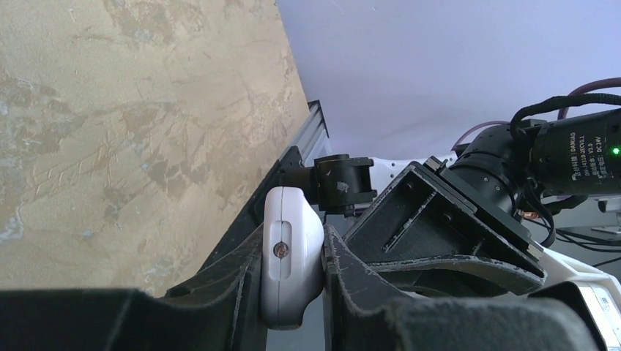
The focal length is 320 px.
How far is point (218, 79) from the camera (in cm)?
40.6
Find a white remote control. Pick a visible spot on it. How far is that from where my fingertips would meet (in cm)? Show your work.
Where the fingertips would meet: at (298, 229), depth ≈ 14.8 cm
White remote control: at (291, 272), depth ≈ 10.2 cm
Ahead = object depth - fingertip depth = 10.2 - 14.8 = -4.6 cm
Right of the fingertips ≈ 0.0 cm
Down from the fingertips ≈ 0.6 cm
Distance = sqrt(ahead^2 + right^2 + down^2) = sqrt((-4.6)^2 + 0.0^2 + 0.6^2) = 4.6 cm
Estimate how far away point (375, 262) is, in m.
0.180
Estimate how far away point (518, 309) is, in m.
0.033
